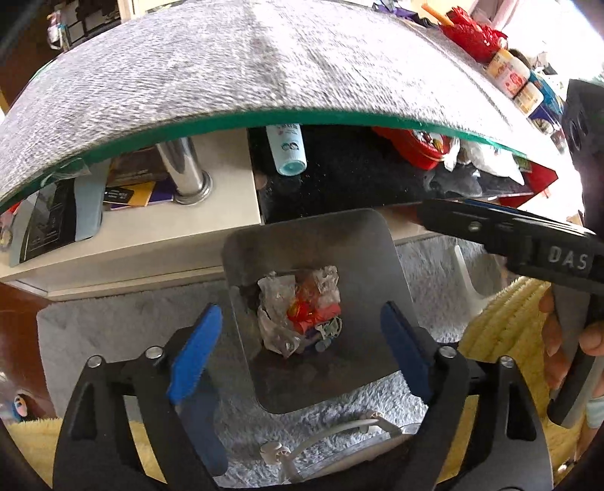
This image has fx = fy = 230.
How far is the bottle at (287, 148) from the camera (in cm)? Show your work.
Real span ≈ 4.1 cm
Opposite edges: (271, 152), (304, 146)
Apparent span = sqrt((304 - 271)^2 + (152 - 146)^2) = 34 px
Depth = focal length * real span / apparent span = 230 * 4.1 / 34 = 27.7 cm
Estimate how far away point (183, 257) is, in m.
0.289
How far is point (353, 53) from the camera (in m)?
0.143
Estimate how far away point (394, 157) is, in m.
0.346
